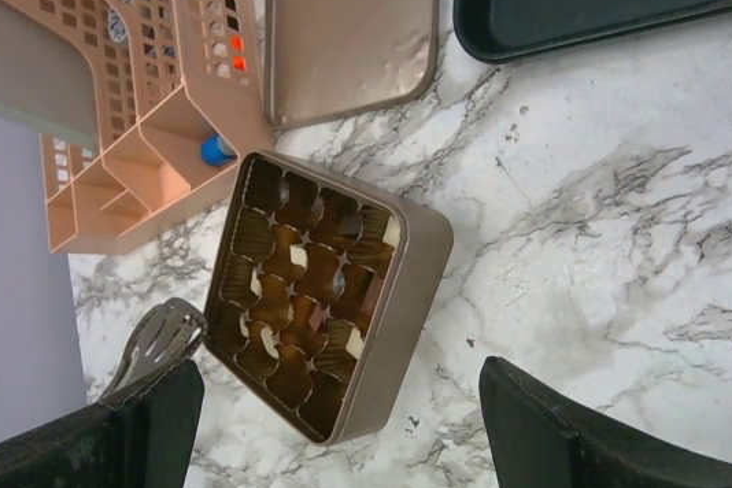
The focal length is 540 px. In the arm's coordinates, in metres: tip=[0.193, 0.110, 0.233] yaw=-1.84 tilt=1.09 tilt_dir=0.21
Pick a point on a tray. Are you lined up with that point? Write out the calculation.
Tray: pixel (511, 13)
Spot straight below the gripper: (603, 340)
Gap right in the image ≈ -0.047 m
Gap up in the image ≈ 0.212 m
Image right, in the arm's axes = (cos(yaw), sin(yaw)) = (cos(-1.84), sin(-1.84)) = (-0.266, -0.964)
Image up, in the arm's axes = (-sin(yaw), cos(yaw)) = (0.964, -0.266)
Move = gap right × image right + gap up × image up = -0.047 × (-0.266, -0.964) + 0.212 × (0.964, -0.266) = (0.217, -0.011) m
Target = tip + move = (0.193, 0.110) + (0.217, -0.011) = (0.410, 0.099) m
Distance to move = √(0.217² + (-0.011)²) = 0.217 m
Lined up (within 0.02 m)? 0.217 ≥ 0.02, so no
